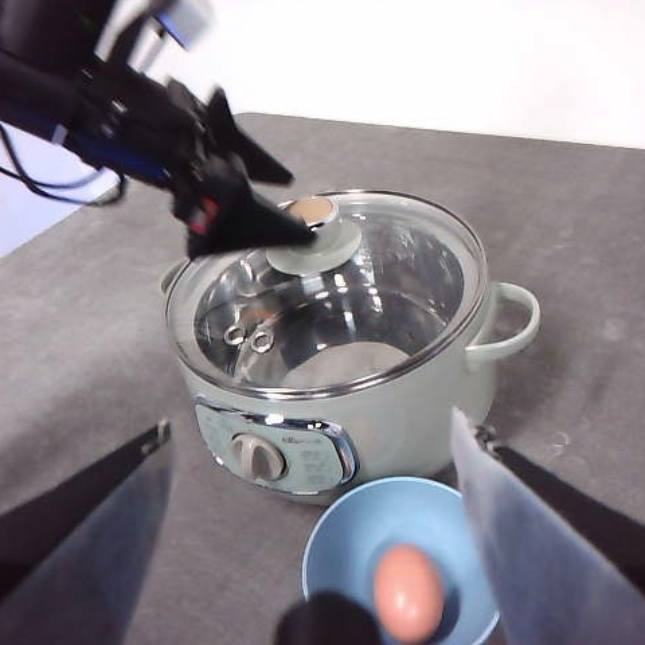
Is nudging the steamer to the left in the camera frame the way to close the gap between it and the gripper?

Yes

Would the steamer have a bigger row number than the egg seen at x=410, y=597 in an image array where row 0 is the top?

No

